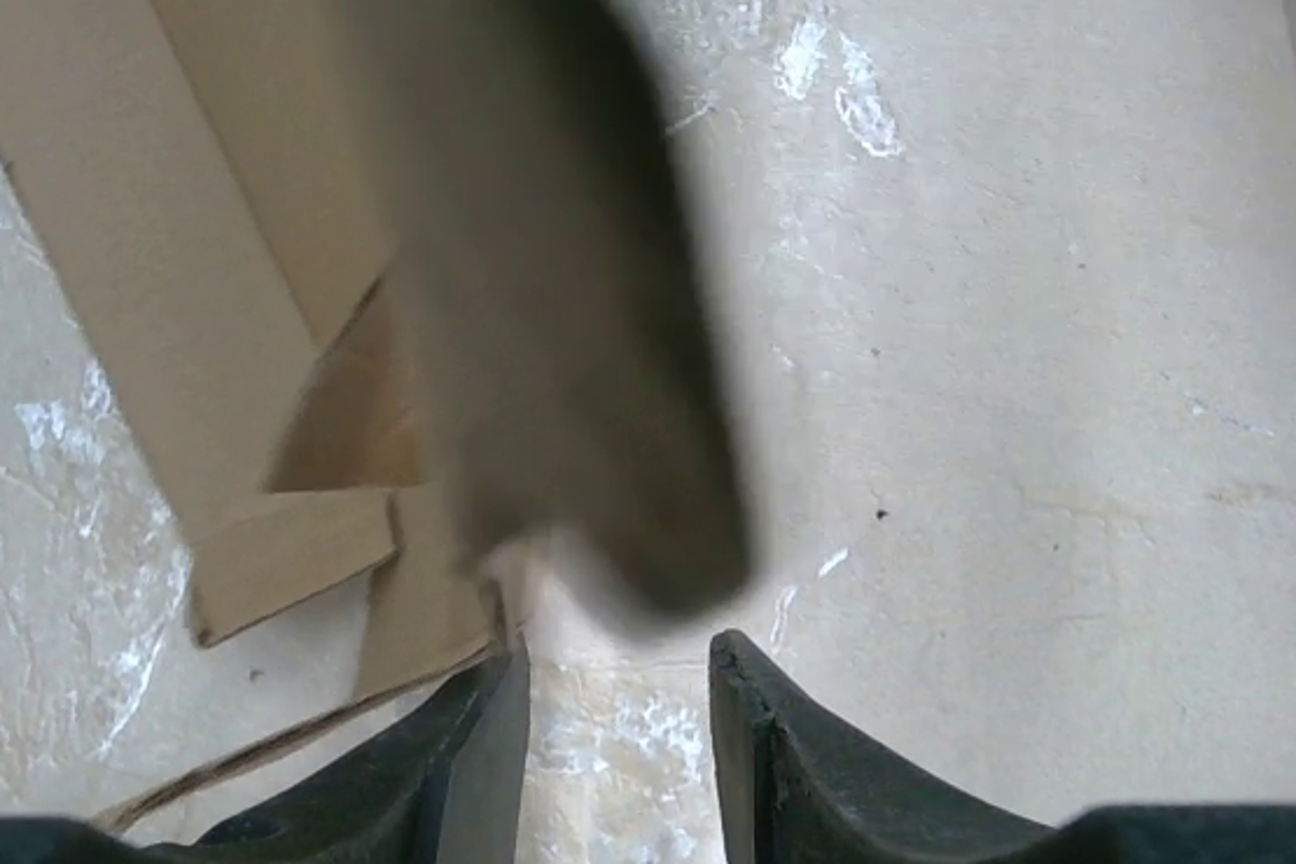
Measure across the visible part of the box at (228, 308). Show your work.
Actual size ≈ 7.1 cm
Endpoints: (102, 363), (392, 239)
Size in the image = √((392 - 102)² + (363 - 239)²) = 315 px
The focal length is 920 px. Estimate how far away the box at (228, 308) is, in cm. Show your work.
Distance from the camera = focal length × actual size / size in the image = 920 × 7.1 / 315 = 20.7 cm
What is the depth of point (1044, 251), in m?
0.237
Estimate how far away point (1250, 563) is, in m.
0.240
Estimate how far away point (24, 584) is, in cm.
20.2
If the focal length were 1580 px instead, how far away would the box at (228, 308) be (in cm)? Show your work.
Distance from the camera = focal length × actual size / size in the image = 1580 × 7.1 / 315 = 35.6 cm
